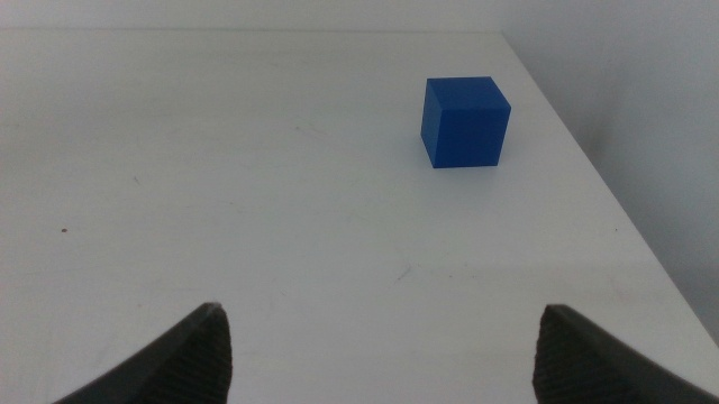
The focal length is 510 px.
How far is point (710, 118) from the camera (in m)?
0.448
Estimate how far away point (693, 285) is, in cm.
46.7
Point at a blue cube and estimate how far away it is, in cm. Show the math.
Location: (465, 118)
Edge pixels: (466, 77), (466, 166)
Apparent size = 166 − 77 = 89 px
Physical size ≈ 6.7 cm
Depth = focal length × physical size / apparent size = 510 × 6.7 / 89 = 38.4 cm
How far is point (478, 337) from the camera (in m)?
0.267
